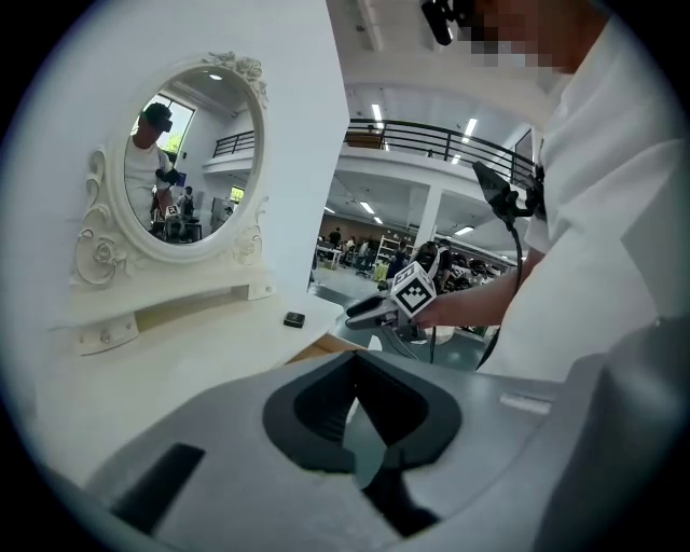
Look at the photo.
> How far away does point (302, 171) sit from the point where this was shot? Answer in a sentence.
From the viewpoint of this photo, point (302, 171) is 1.020 metres away.
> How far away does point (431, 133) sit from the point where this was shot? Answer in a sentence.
From the viewpoint of this photo, point (431, 133) is 2.617 metres away.
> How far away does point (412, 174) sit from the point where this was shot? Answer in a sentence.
From the viewpoint of this photo, point (412, 174) is 2.805 metres away.
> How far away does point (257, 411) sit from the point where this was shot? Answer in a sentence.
From the viewpoint of this photo, point (257, 411) is 0.045 metres away.
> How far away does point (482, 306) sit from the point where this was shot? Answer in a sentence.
From the viewpoint of this photo, point (482, 306) is 0.273 metres away.
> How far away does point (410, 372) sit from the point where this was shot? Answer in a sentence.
From the viewpoint of this photo, point (410, 372) is 0.075 metres away.
